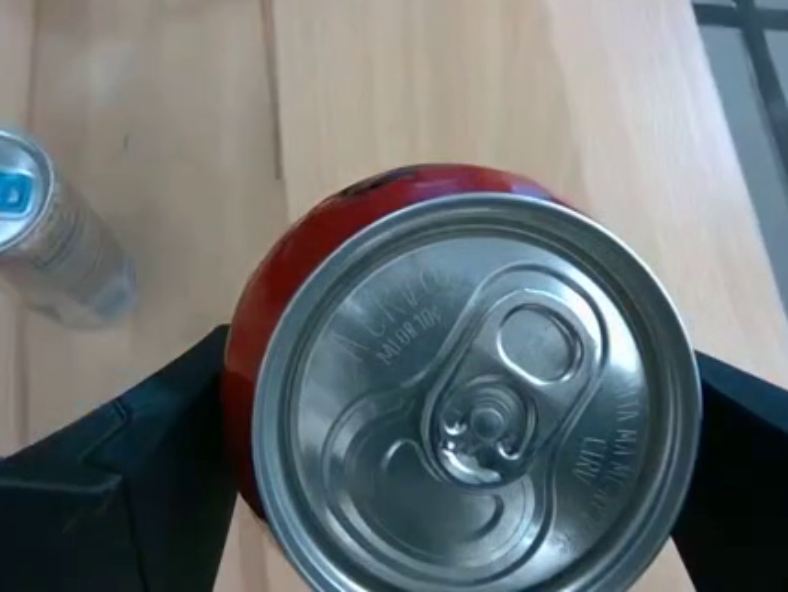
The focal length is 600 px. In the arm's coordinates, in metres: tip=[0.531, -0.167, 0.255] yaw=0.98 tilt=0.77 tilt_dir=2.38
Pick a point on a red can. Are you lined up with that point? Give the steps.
Red can: at (467, 398)
Where the gripper would land if lowered straight down: (455, 356)
Error right in the image: about -0.006 m, after correcting for the viewing angle (in raw pixels, the point is right of the landing spot)
Error up in the image: about -0.012 m
Image right, in the arm's axes = (cos(yaw), sin(yaw)) = (cos(0.98), sin(0.98)) = (0.557, 0.830)
Image up, in the arm's axes = (-sin(yaw), cos(yaw)) = (-0.830, 0.557)
Move = error right * image right + error up * image up = -0.006 * (0.557, 0.830) + (-0.012) * (-0.830, 0.557) = (0.007, -0.012) m
Target = tip + move = (0.531, -0.167) + (0.007, -0.012) = (0.538, -0.179) m
Distance to move = sqrt(0.007^2 + (-0.012)^2) = 0.014 m
Lined up (within 0.02 m)? 0.014 < 0.02, so yes
